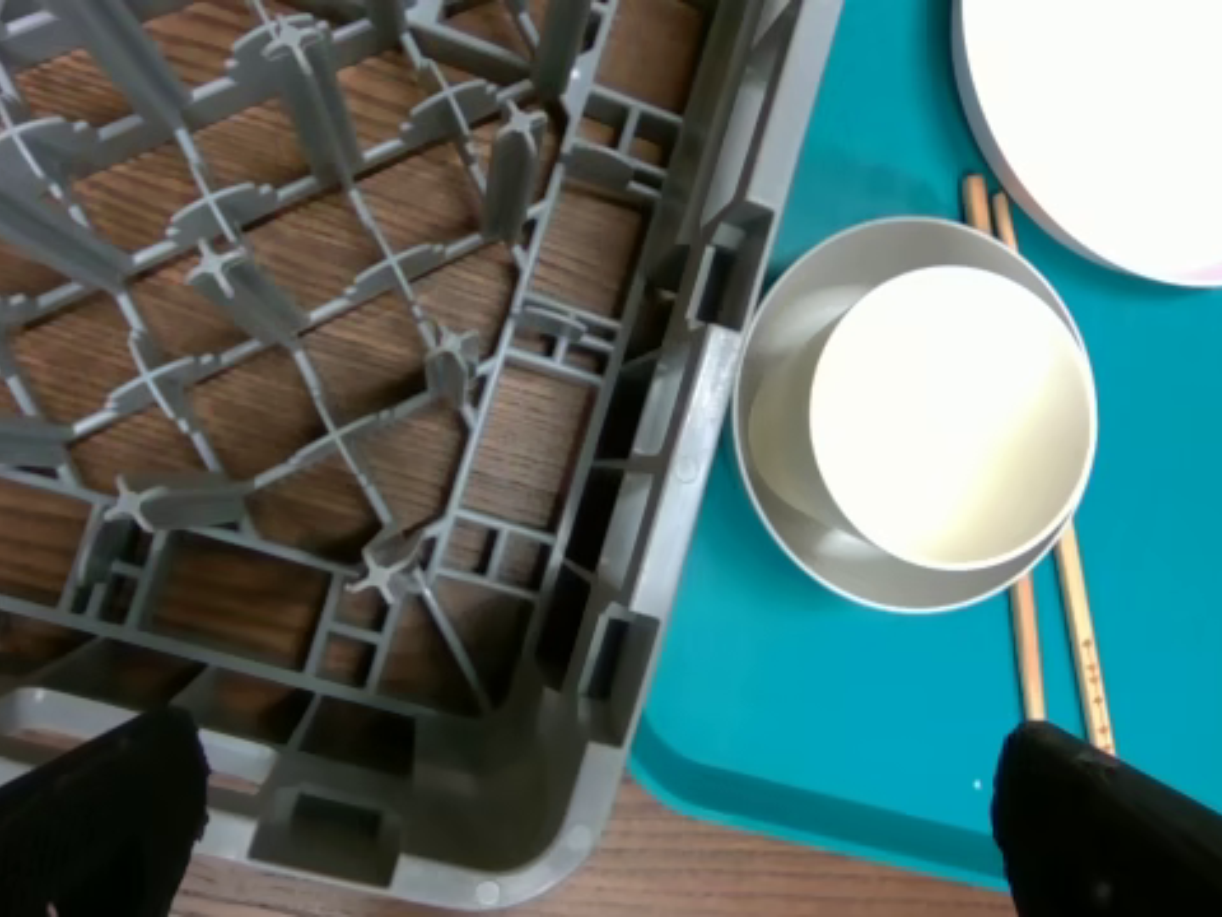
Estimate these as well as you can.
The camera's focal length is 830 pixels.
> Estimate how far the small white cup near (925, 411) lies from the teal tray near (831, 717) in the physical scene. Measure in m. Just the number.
0.133
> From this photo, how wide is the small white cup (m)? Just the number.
0.078
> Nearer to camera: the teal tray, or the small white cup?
small white cup
